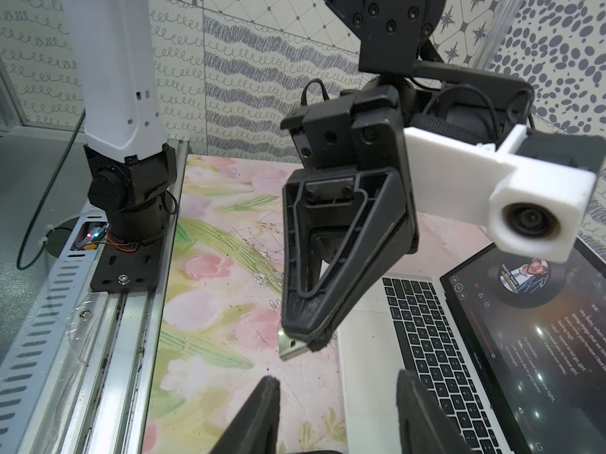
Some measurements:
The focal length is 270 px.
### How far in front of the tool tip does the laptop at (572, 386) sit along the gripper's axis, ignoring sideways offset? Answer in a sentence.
The axial distance from the jaws to the laptop at (572, 386) is 14.7 centimeters.

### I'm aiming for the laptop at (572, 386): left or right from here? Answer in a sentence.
In this image, the laptop at (572, 386) sits on the gripper's right.

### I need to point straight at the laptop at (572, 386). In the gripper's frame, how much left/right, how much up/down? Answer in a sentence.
To center the laptop at (572, 386) on the tool axis, the gripper moves 27.6 centimeters to the right and 20.3 centimeters down.

